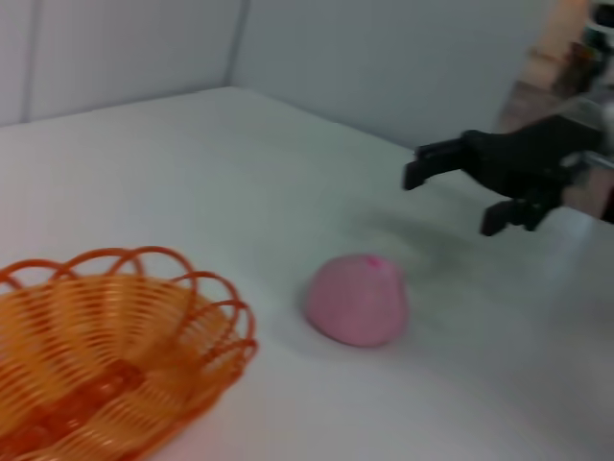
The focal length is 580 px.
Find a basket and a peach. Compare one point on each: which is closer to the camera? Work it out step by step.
Basket: at (106, 356), depth ≈ 28.0 cm
Peach: at (357, 299), depth ≈ 33.1 cm
Depths: 28.0 < 33.1
Answer: basket
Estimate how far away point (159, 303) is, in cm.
30.2
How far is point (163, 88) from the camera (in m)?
0.687
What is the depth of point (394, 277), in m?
0.341
